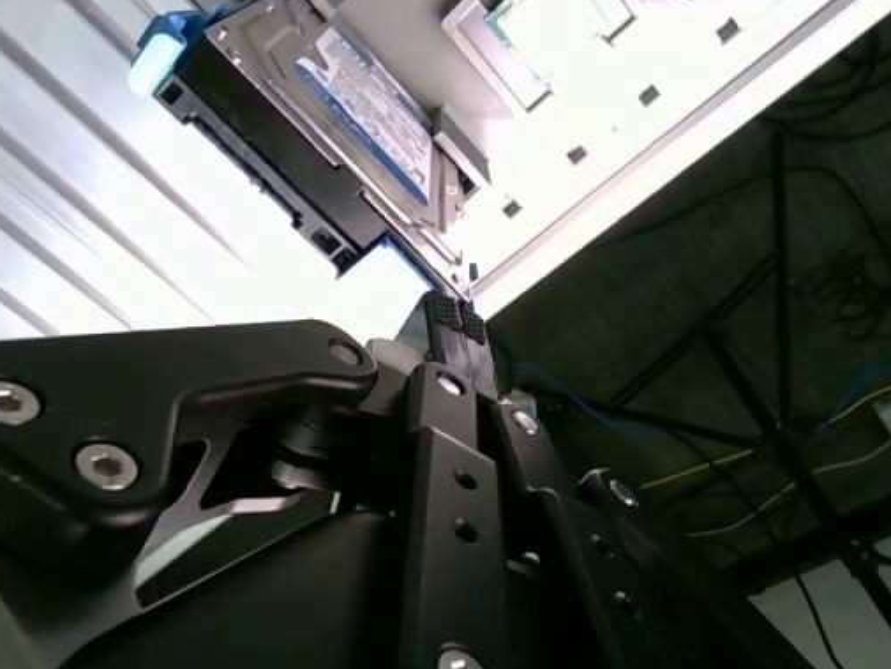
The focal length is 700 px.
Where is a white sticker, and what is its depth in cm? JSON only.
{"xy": [353, 85], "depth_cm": 24.2}
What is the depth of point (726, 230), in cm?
119.4
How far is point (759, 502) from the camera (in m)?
1.53
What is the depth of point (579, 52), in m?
0.29
